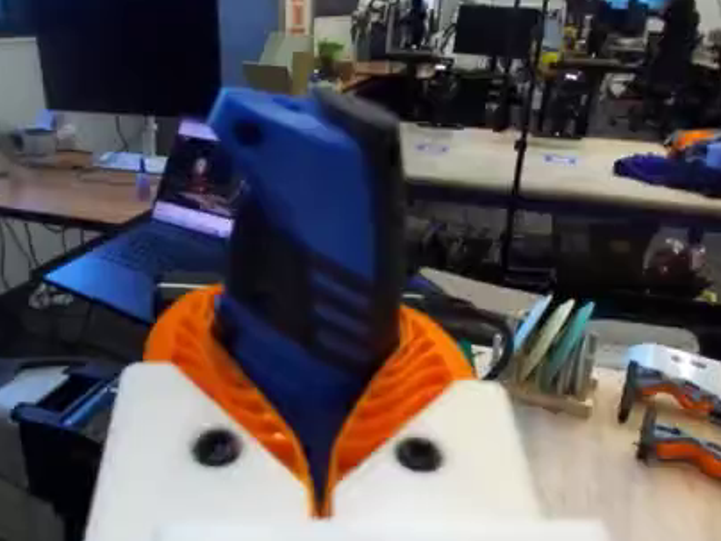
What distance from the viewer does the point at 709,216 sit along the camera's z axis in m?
2.190

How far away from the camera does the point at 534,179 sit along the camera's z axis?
2394mm

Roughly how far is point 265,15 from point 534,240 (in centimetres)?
171.4

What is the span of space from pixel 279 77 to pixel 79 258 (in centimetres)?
143.2

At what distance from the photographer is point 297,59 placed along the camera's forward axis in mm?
2443

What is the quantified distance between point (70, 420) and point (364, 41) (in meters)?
4.113

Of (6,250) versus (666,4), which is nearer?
(6,250)

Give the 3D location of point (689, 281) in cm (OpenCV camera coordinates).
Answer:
(134.3, 4.5, 279.5)

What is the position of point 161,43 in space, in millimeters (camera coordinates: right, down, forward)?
(-587, -669, 1889)

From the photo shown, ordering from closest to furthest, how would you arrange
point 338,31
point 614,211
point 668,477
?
point 668,477
point 614,211
point 338,31

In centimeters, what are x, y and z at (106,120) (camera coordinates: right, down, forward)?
(-106.0, -62.6, 264.9)

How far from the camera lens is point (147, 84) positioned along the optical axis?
1944mm

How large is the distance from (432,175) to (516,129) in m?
1.186

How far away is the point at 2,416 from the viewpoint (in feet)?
1.176

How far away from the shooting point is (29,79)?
2.697 metres

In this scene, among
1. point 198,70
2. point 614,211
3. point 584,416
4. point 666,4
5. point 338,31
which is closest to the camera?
point 584,416

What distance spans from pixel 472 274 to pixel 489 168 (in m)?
0.494

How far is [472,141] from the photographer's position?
10.092 feet

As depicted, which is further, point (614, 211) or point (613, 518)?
point (614, 211)

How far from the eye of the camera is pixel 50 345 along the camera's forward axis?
7.620 feet

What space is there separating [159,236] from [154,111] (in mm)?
990

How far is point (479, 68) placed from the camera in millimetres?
4261

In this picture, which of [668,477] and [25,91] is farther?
[25,91]
